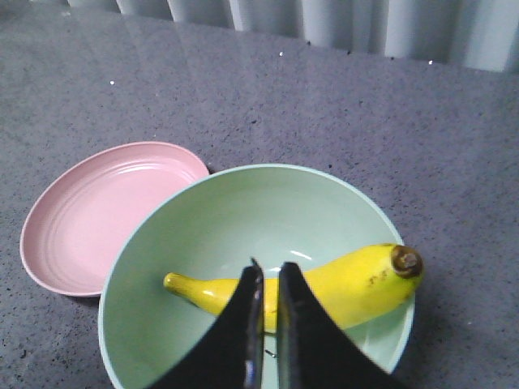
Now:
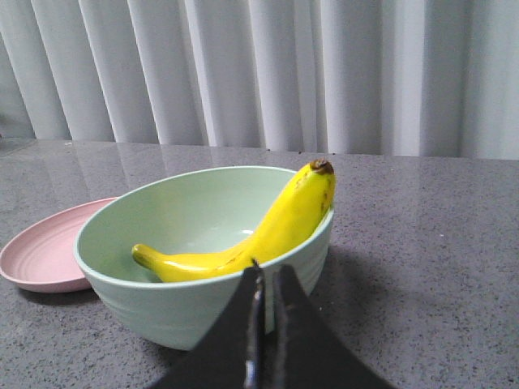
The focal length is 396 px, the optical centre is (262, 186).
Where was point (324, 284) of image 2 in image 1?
hidden
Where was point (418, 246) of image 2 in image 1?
[493, 253]
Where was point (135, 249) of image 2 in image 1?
[166, 280]
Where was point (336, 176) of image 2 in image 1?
[395, 106]
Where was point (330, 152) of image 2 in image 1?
[387, 57]
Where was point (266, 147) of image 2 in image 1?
[305, 37]
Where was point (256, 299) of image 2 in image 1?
on the gripper
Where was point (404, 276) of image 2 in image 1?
[472, 305]
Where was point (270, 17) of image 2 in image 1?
out of view
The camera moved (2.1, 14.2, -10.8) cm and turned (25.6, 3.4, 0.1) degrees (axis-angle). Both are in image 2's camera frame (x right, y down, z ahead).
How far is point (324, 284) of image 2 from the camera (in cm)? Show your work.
Match in image 1: hidden, so can't triangulate
Estimated depth: about 36.6 cm
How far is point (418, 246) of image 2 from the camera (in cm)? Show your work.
Match in image 1: (493, 253)
Lens distortion: small
Corrected for the turn = (493, 253) rotated by (-25.6, -3.4, -0.1) degrees = (505, 458)
Shift in y = 458 - 246 = 212 px
Pixels from centre = 458 - 186 = 272 px
Depth = (focal length * move down - pixels from centre * move ahead) / shift = (396 * 14.2 - 272 * (-10.8)) / 212 = (5623.2 - (-2937.6)) / 212 = 8560.8 / 212 = 40.4 cm
